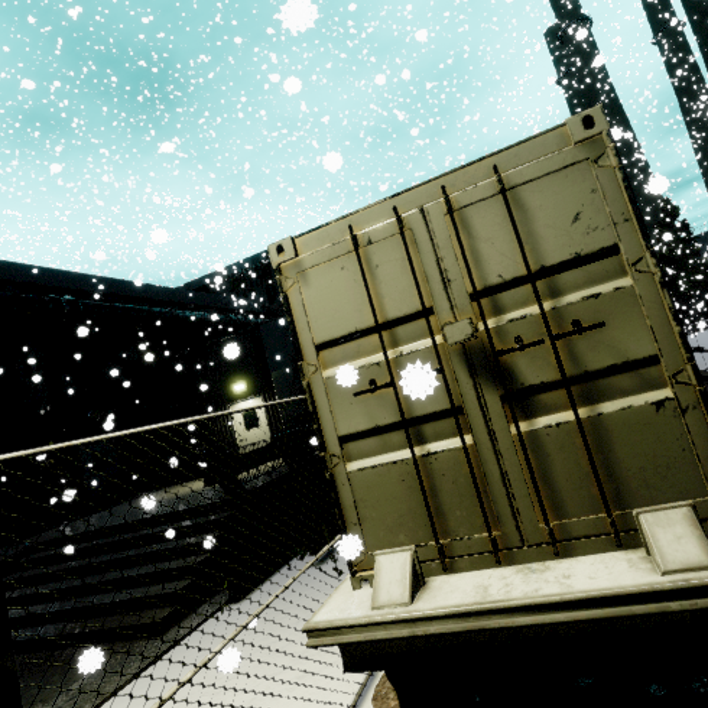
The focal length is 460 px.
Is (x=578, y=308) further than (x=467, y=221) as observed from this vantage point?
No

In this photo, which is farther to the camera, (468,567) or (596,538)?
(468,567)

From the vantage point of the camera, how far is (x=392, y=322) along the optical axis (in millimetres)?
3352

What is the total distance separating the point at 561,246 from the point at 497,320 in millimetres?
622

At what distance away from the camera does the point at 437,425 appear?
10.7 ft

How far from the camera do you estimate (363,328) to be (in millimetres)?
3431

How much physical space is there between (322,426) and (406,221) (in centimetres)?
165

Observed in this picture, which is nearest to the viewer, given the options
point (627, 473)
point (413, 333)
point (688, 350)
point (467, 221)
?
point (688, 350)

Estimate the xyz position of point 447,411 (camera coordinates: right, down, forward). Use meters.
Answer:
(0.65, 0.39, 3.20)

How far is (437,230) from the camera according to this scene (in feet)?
10.4

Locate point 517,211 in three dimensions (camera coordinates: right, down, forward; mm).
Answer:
(1095, -953, 2973)

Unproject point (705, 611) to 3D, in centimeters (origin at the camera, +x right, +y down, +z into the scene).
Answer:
(181, 132, 235)

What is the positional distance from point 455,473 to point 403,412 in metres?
0.54

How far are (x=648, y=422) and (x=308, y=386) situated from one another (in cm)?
229

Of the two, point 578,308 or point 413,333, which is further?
point 413,333

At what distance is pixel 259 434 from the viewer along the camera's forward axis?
18087 mm

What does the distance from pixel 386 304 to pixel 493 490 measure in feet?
4.82

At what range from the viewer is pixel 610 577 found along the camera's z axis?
2525 millimetres

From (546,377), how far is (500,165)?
146 cm

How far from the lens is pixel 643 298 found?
8.81 ft

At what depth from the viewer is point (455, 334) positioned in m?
3.07

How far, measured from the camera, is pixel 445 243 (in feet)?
10.4

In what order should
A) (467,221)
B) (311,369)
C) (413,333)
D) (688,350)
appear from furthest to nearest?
(311,369)
(413,333)
(467,221)
(688,350)
